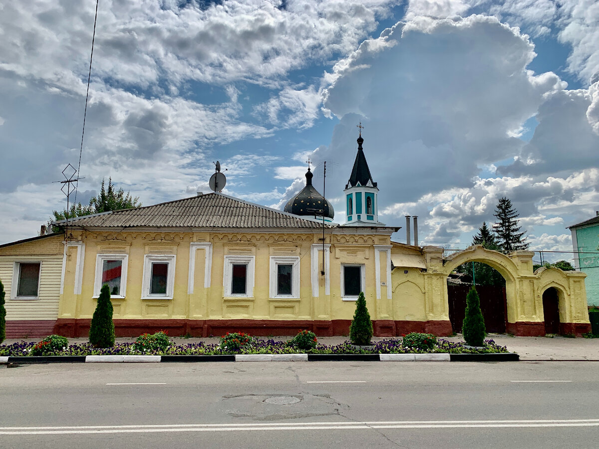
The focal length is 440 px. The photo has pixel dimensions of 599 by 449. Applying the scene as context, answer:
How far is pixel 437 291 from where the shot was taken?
17.1m

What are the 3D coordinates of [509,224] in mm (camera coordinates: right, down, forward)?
(24422, -29, 51219)

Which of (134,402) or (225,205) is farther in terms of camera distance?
(225,205)

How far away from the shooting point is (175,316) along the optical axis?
16.2 meters

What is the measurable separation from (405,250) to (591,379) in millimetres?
8831

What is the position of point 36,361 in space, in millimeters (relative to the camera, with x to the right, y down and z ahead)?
(-6818, 3548, 11398)

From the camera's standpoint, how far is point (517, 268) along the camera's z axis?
18156 mm

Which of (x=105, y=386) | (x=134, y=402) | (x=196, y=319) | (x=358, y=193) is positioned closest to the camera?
(x=134, y=402)

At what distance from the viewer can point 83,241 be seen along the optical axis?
53.9 feet

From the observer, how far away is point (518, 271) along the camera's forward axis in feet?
59.5

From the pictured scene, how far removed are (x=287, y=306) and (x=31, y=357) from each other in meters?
8.21

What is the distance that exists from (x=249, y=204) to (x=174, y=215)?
309 cm

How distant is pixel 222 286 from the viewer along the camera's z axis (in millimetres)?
16344

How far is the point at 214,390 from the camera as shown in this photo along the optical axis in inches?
315

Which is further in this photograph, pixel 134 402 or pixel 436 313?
pixel 436 313

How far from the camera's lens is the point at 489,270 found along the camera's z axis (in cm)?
3241

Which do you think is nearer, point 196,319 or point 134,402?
point 134,402

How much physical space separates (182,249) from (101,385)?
27.5 ft

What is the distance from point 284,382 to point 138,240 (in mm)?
10008

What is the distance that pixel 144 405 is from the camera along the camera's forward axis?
6855mm

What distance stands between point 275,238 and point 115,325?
6599mm

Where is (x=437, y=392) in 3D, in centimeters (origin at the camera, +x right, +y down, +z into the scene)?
(248, 302, 792)

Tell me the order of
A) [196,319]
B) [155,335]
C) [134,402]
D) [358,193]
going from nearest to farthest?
[134,402], [155,335], [196,319], [358,193]
